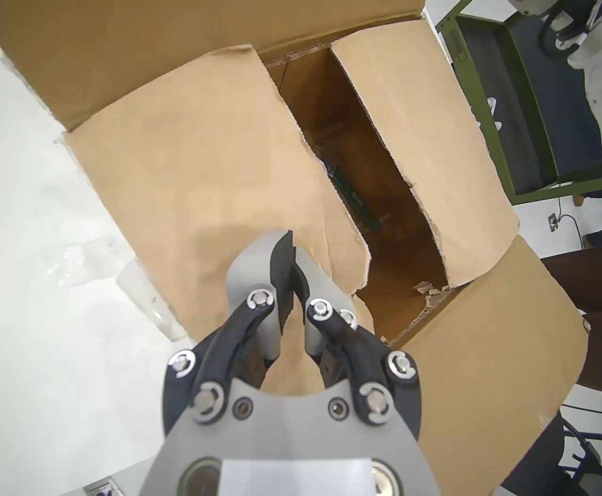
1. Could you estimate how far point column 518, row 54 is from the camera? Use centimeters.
around 73.4 centimeters
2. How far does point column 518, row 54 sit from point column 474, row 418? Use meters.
around 1.275 meters
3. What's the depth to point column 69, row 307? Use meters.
around 0.243 meters
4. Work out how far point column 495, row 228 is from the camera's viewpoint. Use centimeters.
around 20.0 centimeters
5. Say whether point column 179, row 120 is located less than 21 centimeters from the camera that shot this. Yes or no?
yes
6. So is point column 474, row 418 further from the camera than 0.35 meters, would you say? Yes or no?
no
